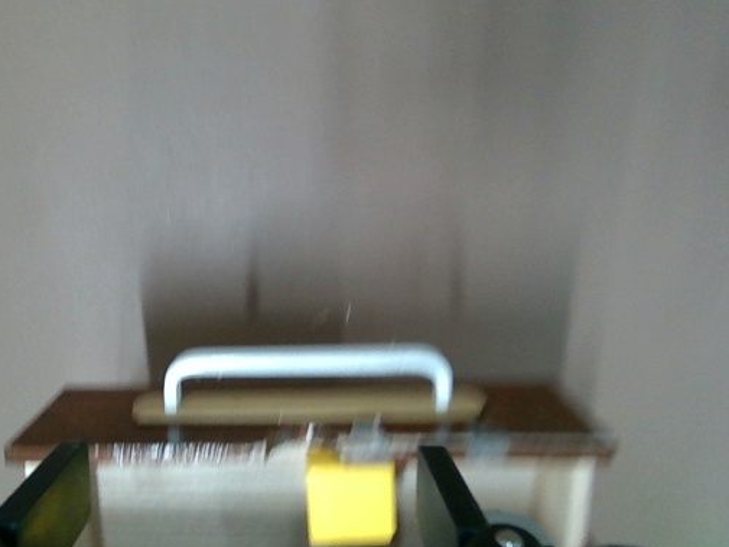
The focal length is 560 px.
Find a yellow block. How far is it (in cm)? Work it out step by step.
Position in the image: (351, 497)
Edge pixels: (308, 497), (394, 497)
Size in the image = 394 − 308 = 86 px
Real size ≈ 5.6 cm
Distance = focal length × real size / size in the image = 560 × 5.6 / 86 = 36.5 cm
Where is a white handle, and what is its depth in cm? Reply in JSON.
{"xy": [335, 360], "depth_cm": 30.5}
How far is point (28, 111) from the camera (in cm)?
43.7
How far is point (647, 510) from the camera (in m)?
0.511
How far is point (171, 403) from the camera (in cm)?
32.1
